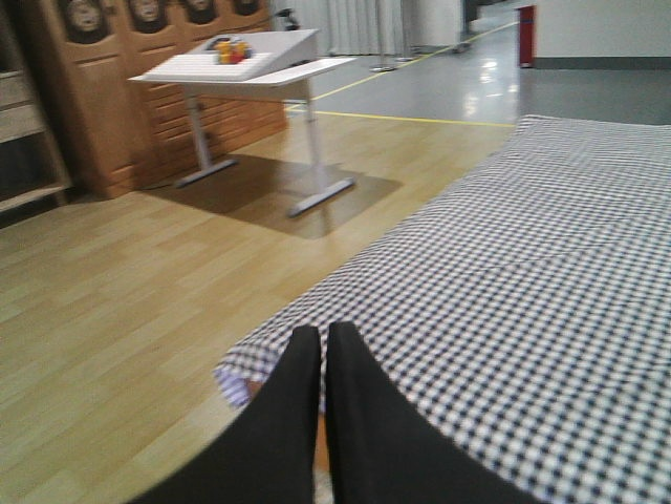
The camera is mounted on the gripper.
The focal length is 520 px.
> Please compute the straight-line distance between the surface at (450,258) and the surface at (529,271). I need it in m.
Approximately 0.152 metres.
> Work out how far the surface at (171,309) is from the camera's viewpoint. I need it in m.
Approximately 1.837 metres.
> I'm trying to tell which is farther from the camera, the surface at (371,217) or the surface at (553,398).
The surface at (371,217).
> which one is more distant the surface at (529,271) or the surface at (199,462)
The surface at (529,271).
> Distance from camera: which is greater, the surface at (450,258) or the surface at (291,42)?
The surface at (291,42).
> Distance, the surface at (371,217) to the surface at (553,398) (m)?
Approximately 1.610 metres.
> In the actual world, the surface at (171,309) is how far from the surface at (291,42) (m)?
Approximately 1.548 metres.
